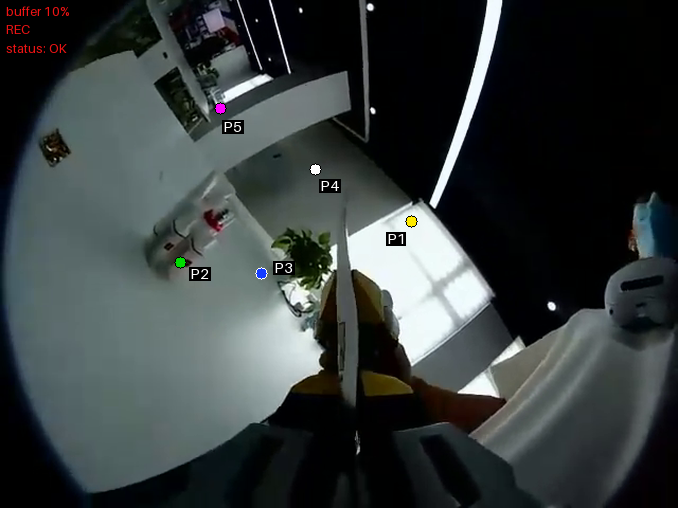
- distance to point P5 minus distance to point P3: 1.12 m.
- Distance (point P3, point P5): 2.73 m.
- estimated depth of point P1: 2.93 m.
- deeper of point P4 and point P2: Point P4.
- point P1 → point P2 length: 2.93 m.
